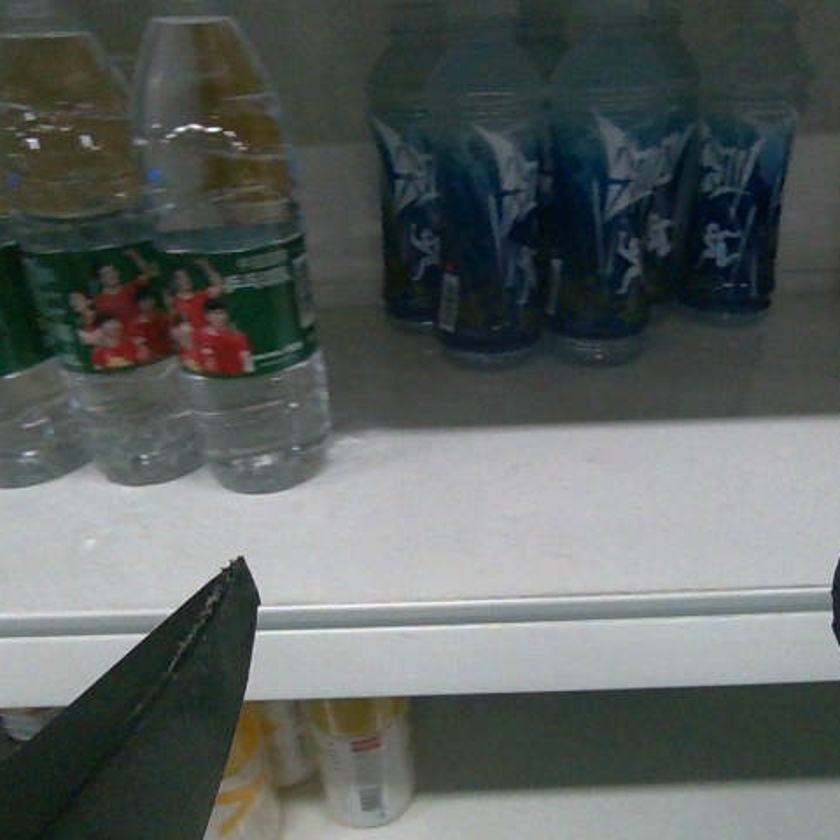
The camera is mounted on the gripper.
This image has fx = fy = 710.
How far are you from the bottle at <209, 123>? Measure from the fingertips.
0.239 metres
